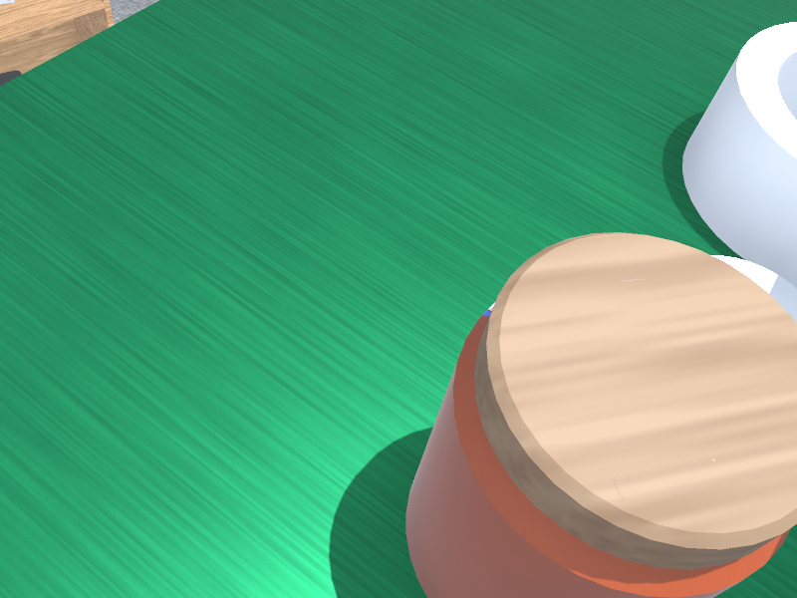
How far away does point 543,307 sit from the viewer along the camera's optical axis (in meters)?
0.148

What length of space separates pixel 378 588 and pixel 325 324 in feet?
0.285

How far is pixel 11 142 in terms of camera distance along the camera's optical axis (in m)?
0.285

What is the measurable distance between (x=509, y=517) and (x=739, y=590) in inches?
4.66

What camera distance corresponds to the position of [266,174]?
0.958ft

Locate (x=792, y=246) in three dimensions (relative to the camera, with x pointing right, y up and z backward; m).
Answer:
(0.145, 0.019, -0.282)

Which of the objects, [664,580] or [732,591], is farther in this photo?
[732,591]

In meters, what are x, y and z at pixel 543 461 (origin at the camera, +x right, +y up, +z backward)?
(0.025, -0.028, -0.130)

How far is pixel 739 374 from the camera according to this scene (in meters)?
0.144

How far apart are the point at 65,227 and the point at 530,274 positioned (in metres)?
0.183

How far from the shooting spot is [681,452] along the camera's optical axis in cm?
13.3

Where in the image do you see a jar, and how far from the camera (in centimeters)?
(612, 432), 13.3 centimeters

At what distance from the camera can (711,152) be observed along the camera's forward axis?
0.982 feet

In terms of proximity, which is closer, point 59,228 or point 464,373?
point 464,373

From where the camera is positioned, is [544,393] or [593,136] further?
[593,136]

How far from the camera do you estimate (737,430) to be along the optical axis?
13.7cm

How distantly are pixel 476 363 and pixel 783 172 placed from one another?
17.7 centimetres

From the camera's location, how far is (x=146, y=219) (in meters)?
0.272
